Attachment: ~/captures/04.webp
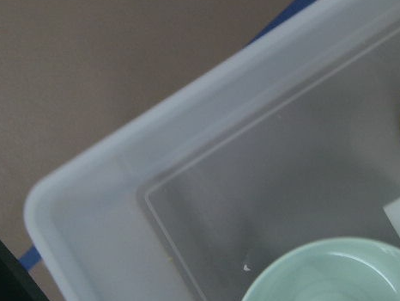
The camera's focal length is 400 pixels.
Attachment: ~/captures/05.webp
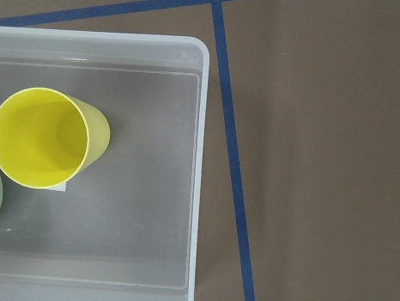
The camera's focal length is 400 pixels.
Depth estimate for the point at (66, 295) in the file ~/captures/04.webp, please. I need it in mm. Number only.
156

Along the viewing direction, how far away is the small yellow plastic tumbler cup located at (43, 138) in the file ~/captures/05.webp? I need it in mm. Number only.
370

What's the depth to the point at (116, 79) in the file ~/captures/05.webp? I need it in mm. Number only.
384

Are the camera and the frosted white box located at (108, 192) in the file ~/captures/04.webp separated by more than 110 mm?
Yes.

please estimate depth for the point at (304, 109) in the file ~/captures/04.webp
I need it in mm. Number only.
241

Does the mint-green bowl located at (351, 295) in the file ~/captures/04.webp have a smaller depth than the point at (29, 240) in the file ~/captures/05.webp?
Yes.

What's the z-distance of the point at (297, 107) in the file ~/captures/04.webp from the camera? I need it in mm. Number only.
242

